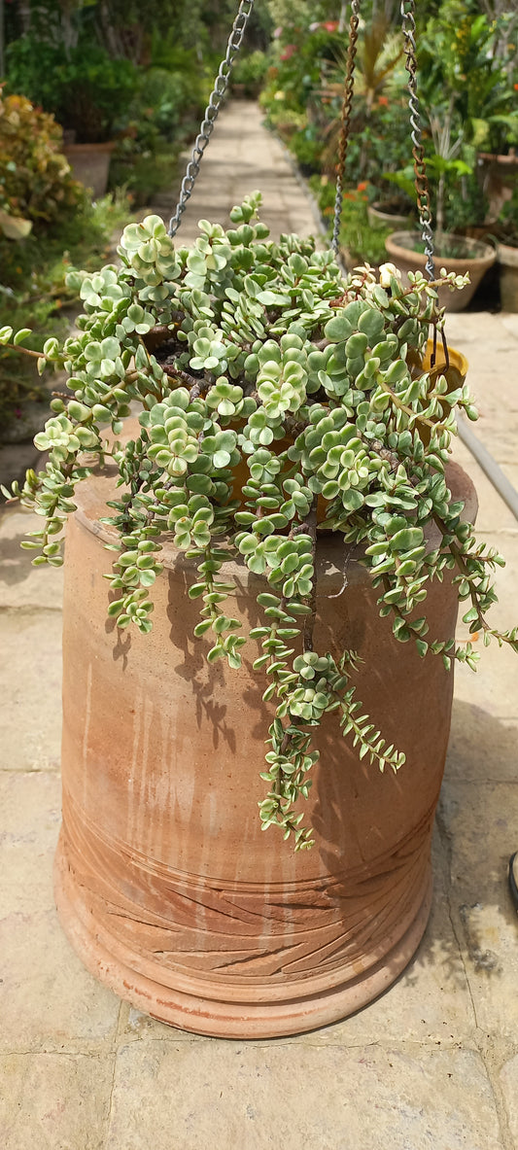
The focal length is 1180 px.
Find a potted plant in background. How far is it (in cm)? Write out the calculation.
Pixel: (444, 193)
Endpoints: (442, 106), (449, 308)
Size in pixels = sqrt((449 - 442)^2 + (308 - 106)^2) = 202 px
Actual size ≈ 70.0 cm
Depth = focal length * actual size / size in pixels = 1180 * 70.0 / 202 = 408.9 cm
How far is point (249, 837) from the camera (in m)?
1.833
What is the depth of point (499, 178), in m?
4.253
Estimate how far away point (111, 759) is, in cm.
186.6
